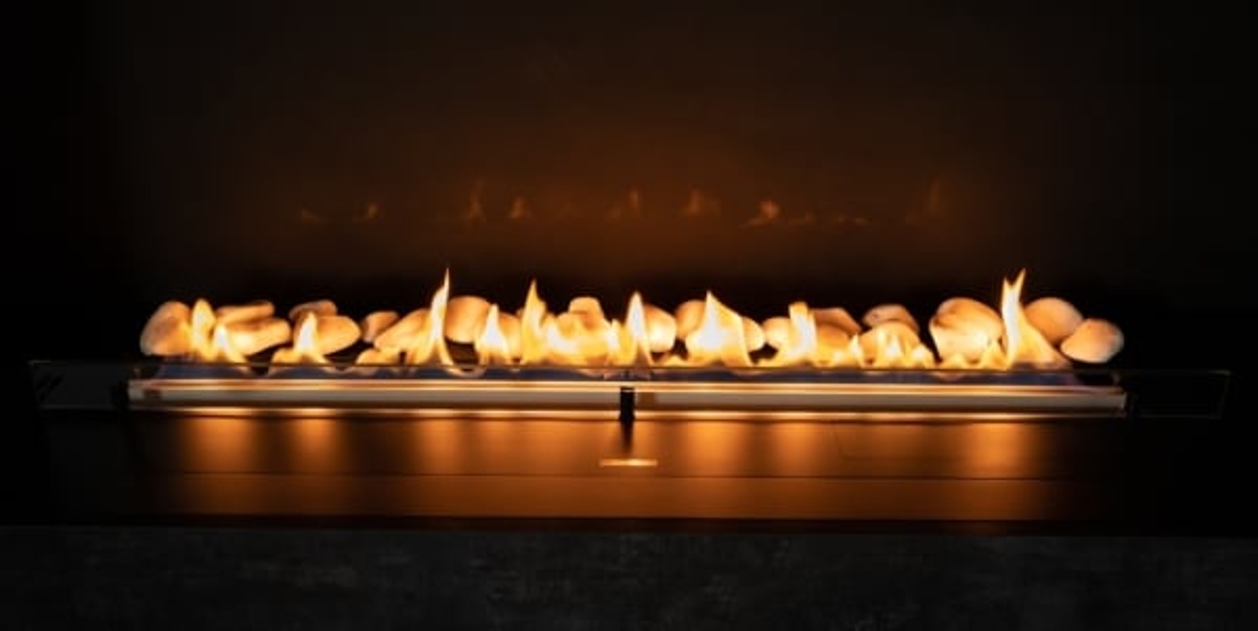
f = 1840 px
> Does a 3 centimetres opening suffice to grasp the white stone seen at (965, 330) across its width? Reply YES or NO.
NO.
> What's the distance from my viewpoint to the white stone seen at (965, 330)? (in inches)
About 75.1 inches.
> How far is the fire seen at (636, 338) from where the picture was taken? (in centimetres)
About 187.5 centimetres.
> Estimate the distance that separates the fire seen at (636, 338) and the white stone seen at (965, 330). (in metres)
About 0.344 metres.
